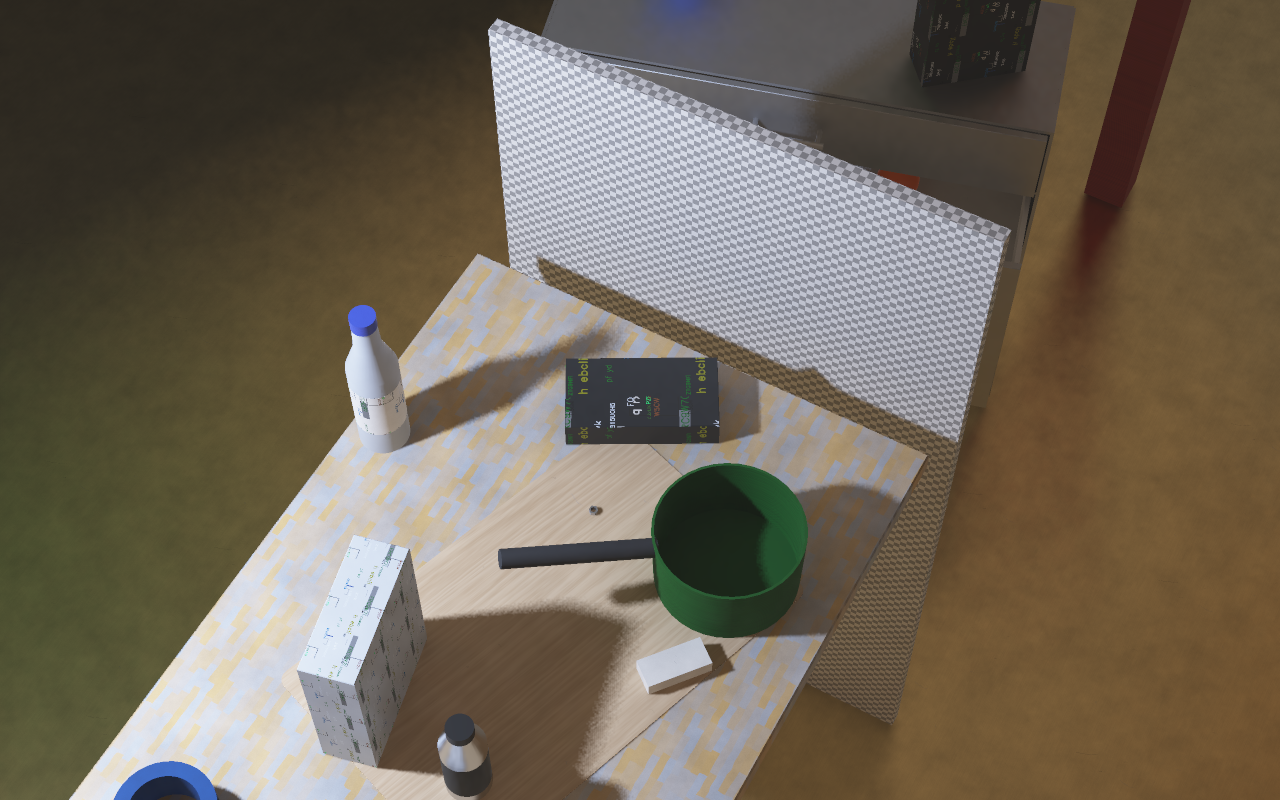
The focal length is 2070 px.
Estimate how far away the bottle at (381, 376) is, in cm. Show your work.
Physical span ≈ 5.8 cm
Edge pixels: (348, 384), (400, 373)
Span in pixels = √((400 − 348)² + (384 − 373)²) = 53 px
Distance from the camera = focal length × physical span ÷ span in pixels = 2070 × 5.8 ÷ 53 = 226.5 cm
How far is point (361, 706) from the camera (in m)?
2.073
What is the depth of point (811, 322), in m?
2.473
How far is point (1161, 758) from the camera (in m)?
3.157
